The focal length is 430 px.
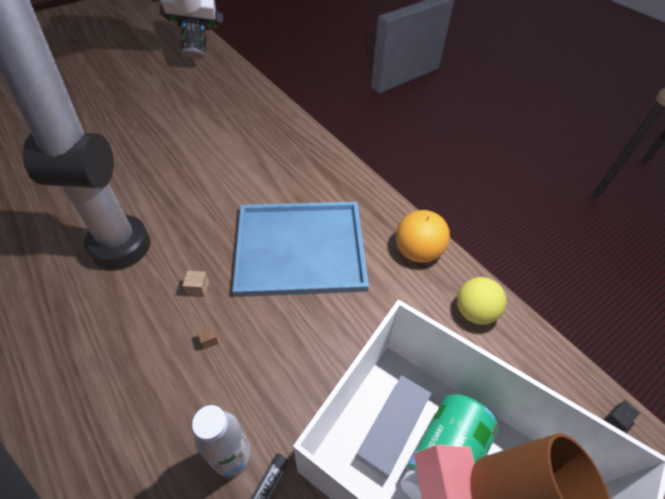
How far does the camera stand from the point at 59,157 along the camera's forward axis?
52.2 centimetres

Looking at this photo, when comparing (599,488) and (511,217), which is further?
(511,217)

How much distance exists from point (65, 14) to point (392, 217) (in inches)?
43.64

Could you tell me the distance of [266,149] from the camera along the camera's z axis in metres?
0.861

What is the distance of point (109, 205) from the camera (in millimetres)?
608

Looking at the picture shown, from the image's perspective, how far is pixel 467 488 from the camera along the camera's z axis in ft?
1.317

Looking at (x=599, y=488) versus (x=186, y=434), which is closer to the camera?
(x=599, y=488)

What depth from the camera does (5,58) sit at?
17.33 inches

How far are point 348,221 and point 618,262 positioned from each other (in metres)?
1.282

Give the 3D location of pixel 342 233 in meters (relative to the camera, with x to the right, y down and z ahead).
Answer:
(0.016, -0.027, 0.729)

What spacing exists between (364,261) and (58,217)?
0.526 m

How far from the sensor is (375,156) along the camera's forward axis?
6.129ft

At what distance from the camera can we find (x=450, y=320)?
0.636 metres

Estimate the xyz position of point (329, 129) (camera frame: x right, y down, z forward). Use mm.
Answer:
(-13, -548, 1977)

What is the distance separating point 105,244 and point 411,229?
46.1cm

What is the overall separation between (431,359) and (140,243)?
46.4 centimetres

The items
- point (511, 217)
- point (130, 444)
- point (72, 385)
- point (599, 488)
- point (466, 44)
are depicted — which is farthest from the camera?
point (466, 44)

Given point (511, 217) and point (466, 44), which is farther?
point (466, 44)

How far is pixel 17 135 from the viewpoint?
2.848 feet

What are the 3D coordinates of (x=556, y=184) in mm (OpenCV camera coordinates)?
(927, -270, 1791)

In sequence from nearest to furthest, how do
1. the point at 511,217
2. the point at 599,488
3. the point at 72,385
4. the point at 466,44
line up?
the point at 599,488
the point at 72,385
the point at 511,217
the point at 466,44

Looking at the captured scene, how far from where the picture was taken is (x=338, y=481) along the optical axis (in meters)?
0.395

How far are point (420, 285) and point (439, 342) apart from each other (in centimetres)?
16.7
